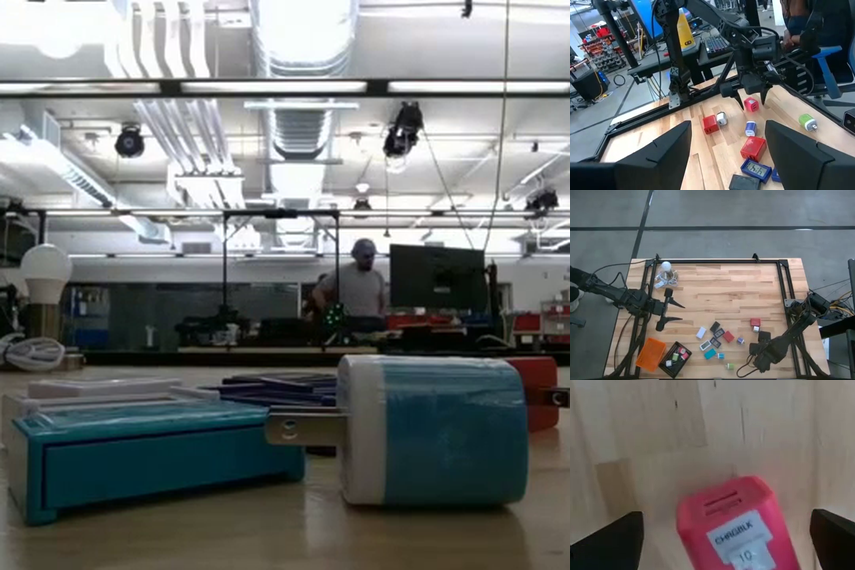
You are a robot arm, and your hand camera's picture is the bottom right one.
Question: Camera distance of the pink-red blocky charger at (740, 551), in mm?
Answer: 83 mm

